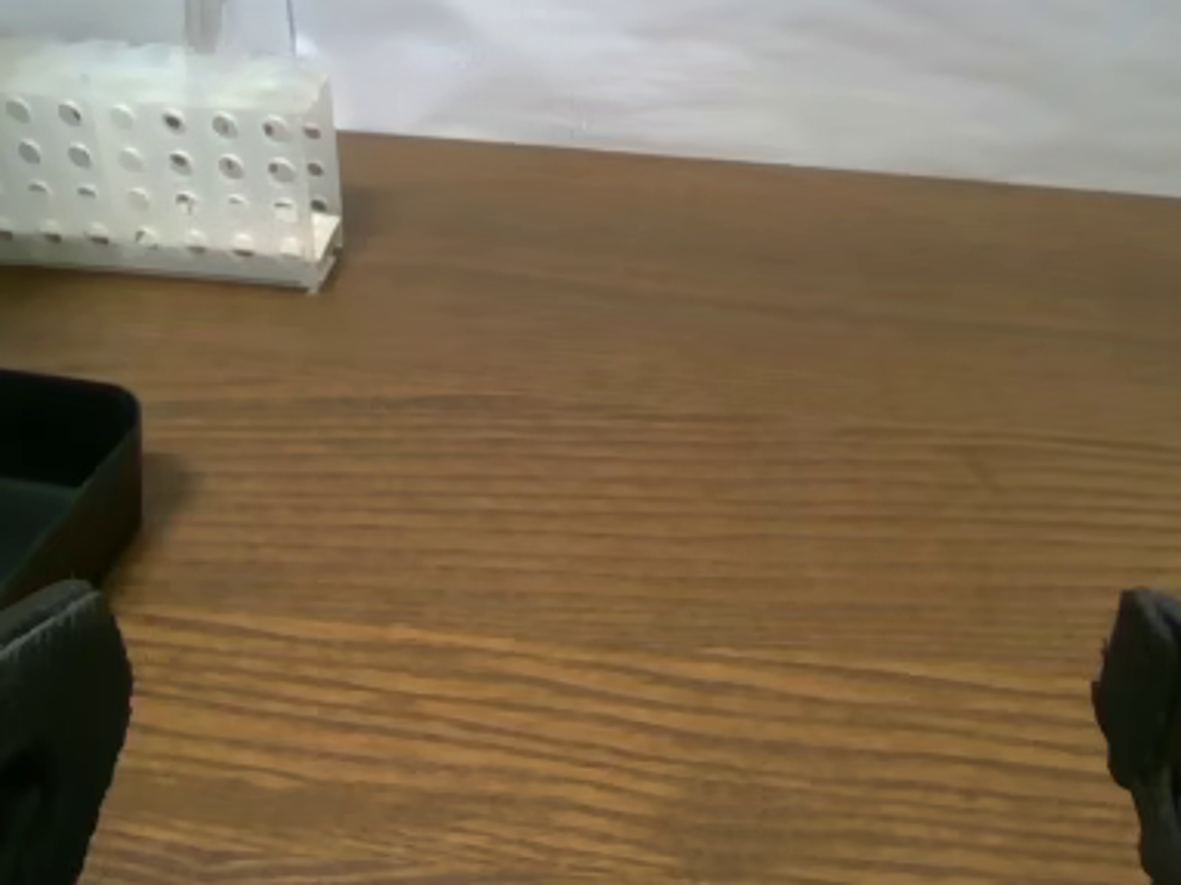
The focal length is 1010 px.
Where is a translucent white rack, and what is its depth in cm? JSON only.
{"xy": [131, 158], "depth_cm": 44.1}
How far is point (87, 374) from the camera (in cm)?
40.8
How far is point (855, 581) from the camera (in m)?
0.341
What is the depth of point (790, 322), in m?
0.476
